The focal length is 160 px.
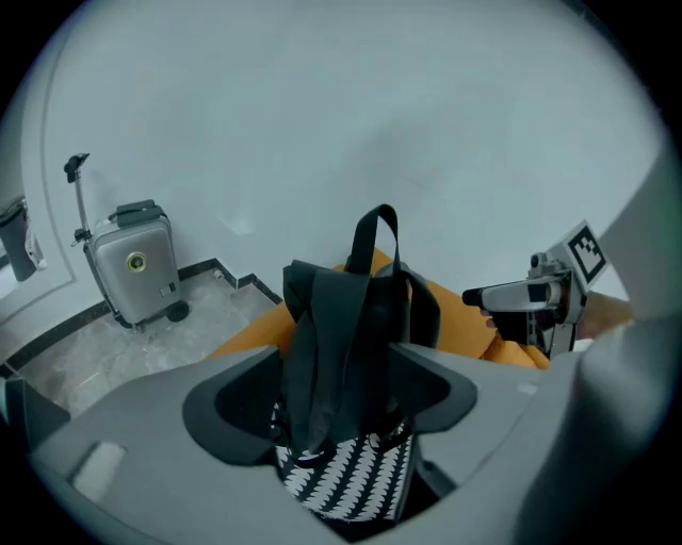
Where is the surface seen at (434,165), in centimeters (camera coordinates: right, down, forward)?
(32.6, -36.4, 44.9)

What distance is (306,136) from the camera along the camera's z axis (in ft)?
1.928

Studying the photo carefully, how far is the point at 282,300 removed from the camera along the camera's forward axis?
40.38 inches

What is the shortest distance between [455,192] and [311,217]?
0.595 m

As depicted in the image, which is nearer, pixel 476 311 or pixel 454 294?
pixel 476 311

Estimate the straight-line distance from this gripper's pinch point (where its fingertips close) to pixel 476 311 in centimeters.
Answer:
51.2

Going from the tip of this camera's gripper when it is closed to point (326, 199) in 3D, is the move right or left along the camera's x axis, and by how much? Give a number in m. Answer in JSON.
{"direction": "left", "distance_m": 0.064}

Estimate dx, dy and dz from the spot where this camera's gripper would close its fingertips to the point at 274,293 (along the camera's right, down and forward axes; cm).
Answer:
(-44.8, 9.9, 92.5)

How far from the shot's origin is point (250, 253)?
98.8cm

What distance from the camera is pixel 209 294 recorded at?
895 mm

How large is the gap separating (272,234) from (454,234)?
0.877m

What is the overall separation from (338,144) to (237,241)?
30.66 inches

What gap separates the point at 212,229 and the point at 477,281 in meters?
1.434

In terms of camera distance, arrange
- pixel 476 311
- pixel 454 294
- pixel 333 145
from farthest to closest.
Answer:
pixel 333 145, pixel 454 294, pixel 476 311

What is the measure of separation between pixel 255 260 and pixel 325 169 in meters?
0.735

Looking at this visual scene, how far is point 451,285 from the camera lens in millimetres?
558

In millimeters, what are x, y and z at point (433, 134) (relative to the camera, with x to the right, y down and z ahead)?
(323, -472, 409)

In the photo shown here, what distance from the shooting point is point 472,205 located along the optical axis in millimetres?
441

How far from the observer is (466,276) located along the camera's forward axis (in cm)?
52.1

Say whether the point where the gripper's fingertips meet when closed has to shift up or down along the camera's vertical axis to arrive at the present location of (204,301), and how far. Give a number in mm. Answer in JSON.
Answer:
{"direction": "down", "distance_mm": 146}

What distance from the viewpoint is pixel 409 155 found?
471 millimetres

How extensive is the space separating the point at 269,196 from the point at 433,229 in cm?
80.4

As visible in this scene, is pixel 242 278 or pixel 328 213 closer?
pixel 328 213

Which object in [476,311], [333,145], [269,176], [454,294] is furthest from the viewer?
[269,176]

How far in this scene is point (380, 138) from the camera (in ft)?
1.594

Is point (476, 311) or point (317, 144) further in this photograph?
point (317, 144)

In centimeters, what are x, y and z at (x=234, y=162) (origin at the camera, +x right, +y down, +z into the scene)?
(-61.7, -64.1, 74.3)
